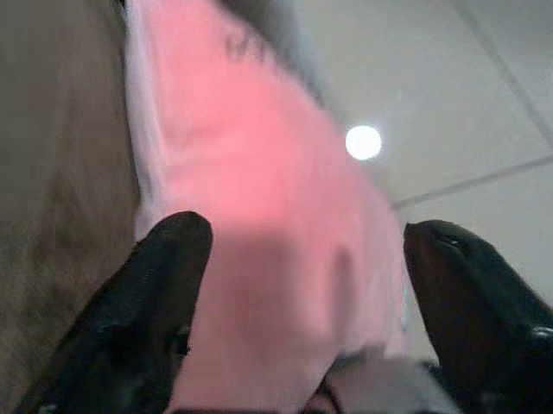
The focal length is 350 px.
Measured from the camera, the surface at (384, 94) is 0.558 m away.
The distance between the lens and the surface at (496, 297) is 0.068 m.
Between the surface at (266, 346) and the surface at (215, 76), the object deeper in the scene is the surface at (215, 76).
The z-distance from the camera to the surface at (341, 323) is 0.161 m.
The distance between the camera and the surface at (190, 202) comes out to 0.143 m.
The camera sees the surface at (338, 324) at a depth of 0.159 m.
